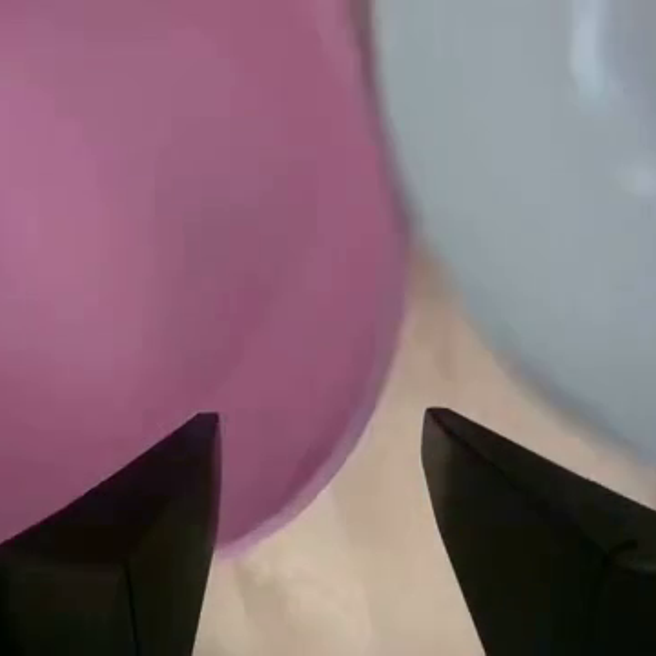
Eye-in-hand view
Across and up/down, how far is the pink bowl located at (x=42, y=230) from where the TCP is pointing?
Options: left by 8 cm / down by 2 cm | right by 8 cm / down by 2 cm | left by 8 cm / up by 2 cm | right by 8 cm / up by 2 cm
left by 8 cm / up by 2 cm
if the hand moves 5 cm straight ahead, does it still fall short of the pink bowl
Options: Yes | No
Yes
